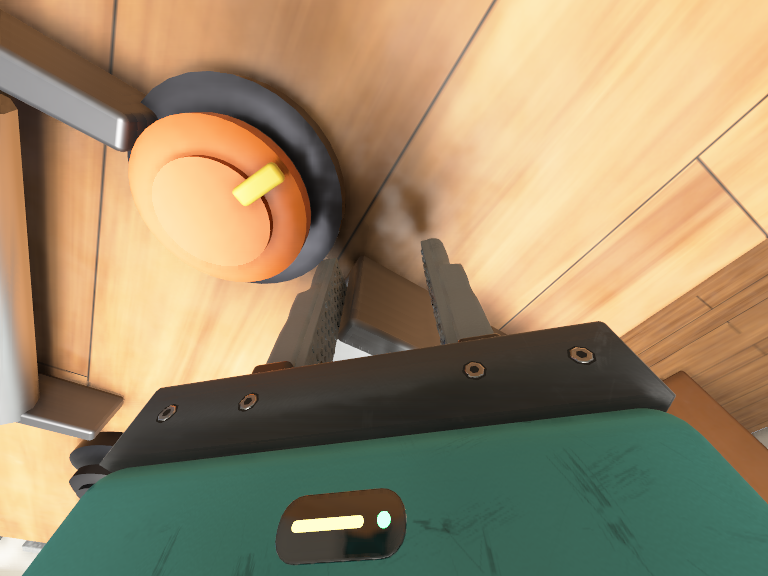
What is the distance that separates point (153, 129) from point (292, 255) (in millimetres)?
70

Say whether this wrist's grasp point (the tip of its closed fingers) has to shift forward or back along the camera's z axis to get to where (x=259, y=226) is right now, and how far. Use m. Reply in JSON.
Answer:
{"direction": "back", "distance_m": 0.028}

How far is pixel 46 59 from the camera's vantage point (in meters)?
0.106

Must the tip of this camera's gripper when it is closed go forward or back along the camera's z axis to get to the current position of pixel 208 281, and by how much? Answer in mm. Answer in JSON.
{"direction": "forward", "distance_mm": 37}

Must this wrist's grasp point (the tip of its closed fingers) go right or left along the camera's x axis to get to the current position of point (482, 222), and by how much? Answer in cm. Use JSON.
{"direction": "right", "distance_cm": 5.9}

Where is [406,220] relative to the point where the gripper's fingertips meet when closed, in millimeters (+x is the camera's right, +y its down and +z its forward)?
(14, -27, 13)

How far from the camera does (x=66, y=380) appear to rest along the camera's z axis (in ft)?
0.802

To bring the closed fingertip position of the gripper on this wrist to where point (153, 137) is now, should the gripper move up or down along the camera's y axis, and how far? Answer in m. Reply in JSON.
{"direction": "up", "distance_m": 0.046}

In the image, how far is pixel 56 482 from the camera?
14.03 inches

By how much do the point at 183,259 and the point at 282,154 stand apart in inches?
2.86

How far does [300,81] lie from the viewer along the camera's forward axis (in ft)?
0.424

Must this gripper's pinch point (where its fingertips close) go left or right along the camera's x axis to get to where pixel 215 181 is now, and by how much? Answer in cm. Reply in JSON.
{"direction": "left", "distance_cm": 6.6}

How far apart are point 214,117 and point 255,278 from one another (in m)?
0.071

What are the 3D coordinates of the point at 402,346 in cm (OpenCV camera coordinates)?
(0.9, 2.7, 13.2)

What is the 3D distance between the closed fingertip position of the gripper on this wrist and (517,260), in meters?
0.091

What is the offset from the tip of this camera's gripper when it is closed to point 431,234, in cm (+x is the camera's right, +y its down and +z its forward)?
(3.0, -2.0, 1.8)

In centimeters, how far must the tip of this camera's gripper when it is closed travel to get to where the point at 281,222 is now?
5.4

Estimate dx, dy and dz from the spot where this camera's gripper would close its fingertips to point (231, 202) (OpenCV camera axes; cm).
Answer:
(-6.3, -2.3, -3.4)

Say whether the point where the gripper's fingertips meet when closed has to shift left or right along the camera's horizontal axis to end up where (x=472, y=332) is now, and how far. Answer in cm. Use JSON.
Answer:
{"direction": "right", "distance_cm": 2.7}

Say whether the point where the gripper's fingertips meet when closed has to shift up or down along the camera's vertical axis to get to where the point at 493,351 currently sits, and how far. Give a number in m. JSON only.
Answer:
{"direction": "down", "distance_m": 0.026}
